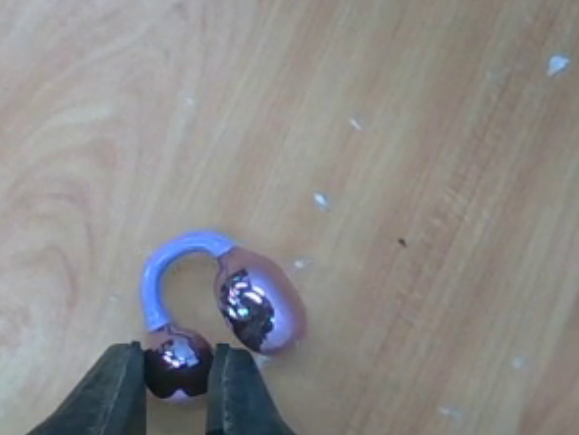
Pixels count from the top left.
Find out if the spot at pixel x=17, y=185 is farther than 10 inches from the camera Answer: nope
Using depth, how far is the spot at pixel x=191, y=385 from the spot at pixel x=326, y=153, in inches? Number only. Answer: 1.8
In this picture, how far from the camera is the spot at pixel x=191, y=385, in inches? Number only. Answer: 5.7
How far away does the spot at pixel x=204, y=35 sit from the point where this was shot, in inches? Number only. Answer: 6.1
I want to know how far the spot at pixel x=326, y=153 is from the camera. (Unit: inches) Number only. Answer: 6.2
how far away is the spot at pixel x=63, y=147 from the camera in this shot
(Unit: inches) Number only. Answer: 6.0
